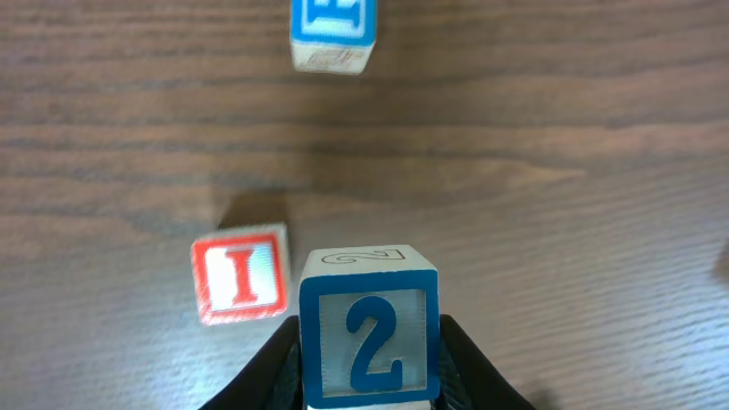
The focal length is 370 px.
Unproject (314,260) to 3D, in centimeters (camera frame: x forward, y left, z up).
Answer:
(9.1, 1.3, -1.4)

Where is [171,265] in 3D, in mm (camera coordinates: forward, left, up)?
(155, 82, -26)

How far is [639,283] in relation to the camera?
187 millimetres

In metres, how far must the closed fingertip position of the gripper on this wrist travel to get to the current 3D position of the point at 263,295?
0.051

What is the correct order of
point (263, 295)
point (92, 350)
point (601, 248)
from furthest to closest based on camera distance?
point (601, 248) → point (92, 350) → point (263, 295)

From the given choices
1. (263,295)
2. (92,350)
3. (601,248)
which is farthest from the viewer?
(601,248)

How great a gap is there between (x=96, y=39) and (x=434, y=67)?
0.142 meters

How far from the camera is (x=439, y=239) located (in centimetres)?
17.1

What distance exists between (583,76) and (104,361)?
9.89 inches

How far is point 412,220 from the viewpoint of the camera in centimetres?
16.9

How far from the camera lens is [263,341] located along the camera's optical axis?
16.1 centimetres

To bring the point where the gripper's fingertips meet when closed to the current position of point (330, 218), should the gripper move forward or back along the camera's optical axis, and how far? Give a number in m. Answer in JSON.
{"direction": "forward", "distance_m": 0.068}

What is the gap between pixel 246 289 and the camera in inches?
5.13

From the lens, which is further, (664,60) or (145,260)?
(664,60)

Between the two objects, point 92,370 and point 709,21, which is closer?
point 92,370

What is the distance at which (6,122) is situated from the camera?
144 mm

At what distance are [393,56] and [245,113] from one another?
7.0 cm

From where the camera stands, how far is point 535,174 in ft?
0.578

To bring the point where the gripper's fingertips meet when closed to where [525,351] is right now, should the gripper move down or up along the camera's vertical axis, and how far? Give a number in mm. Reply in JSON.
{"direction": "down", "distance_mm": 37}

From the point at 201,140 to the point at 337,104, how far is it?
0.060 m

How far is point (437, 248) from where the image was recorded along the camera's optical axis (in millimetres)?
171

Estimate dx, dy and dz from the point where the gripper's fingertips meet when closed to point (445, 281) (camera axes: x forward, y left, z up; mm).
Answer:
(77, -38, -2)

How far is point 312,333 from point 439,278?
0.106 meters

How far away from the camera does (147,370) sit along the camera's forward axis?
6.11 inches

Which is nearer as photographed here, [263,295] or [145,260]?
[263,295]

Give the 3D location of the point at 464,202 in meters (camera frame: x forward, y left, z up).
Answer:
(0.172, -0.045, 0.001)

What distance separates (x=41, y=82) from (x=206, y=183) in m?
0.074
